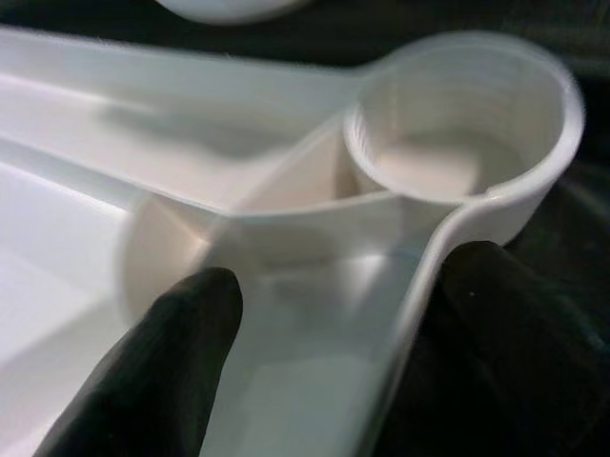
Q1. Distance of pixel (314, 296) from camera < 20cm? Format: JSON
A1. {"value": true}

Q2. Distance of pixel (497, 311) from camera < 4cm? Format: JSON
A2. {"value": false}

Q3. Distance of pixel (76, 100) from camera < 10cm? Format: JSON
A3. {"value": false}

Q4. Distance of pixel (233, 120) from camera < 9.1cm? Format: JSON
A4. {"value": false}

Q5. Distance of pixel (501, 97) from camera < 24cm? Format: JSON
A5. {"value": true}

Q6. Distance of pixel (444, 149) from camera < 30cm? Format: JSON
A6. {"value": true}

